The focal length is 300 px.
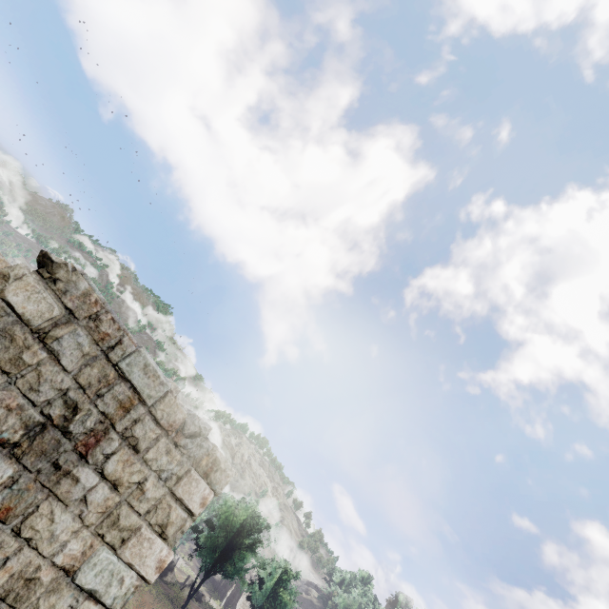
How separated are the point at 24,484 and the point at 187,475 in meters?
1.88

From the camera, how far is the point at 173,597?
35125 millimetres

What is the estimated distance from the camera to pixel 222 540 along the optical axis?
118 ft

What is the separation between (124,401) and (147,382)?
355 millimetres

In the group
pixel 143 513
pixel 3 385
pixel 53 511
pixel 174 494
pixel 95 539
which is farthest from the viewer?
pixel 174 494

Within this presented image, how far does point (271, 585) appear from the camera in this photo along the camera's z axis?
40969 mm

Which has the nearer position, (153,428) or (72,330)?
(72,330)

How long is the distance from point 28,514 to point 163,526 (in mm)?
1648

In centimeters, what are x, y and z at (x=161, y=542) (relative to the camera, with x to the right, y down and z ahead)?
(-200, 333, 425)

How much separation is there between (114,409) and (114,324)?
1115 mm

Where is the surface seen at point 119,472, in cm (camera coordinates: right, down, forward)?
(-241, 219, 397)

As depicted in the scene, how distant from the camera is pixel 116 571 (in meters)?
3.83

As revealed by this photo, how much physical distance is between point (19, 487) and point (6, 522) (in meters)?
0.34

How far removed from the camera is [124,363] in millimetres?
4051

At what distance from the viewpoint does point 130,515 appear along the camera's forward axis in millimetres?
4035

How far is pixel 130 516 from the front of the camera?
13.2 feet

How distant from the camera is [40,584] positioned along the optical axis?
3377 mm

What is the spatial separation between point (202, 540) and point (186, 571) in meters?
32.9

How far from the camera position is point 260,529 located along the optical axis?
36594 millimetres

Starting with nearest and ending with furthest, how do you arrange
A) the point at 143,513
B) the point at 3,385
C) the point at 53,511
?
1. the point at 3,385
2. the point at 53,511
3. the point at 143,513

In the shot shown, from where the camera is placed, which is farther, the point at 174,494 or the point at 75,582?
the point at 174,494

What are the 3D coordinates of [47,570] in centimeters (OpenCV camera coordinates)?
(-289, 299, 342)
